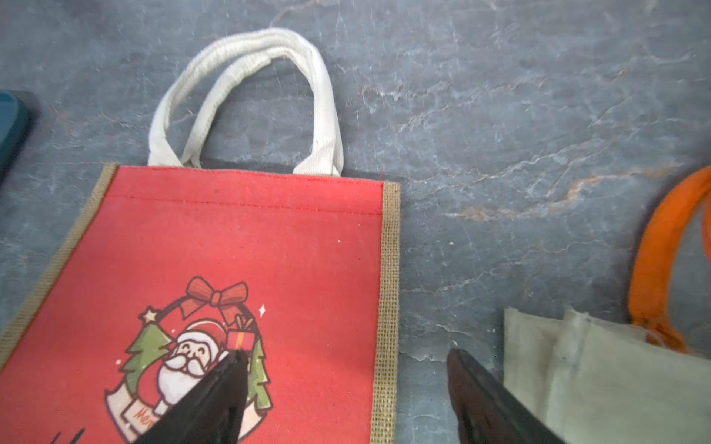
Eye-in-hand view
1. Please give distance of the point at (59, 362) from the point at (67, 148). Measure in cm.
20.8 cm
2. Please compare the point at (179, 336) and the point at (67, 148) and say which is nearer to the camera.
The point at (179, 336)
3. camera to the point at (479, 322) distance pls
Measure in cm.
17.7 cm
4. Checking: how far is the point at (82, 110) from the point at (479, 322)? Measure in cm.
43.1 cm
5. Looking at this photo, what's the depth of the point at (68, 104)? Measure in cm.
27.2 cm
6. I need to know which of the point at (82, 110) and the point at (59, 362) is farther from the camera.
The point at (82, 110)
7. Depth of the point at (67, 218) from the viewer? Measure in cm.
23.5 cm
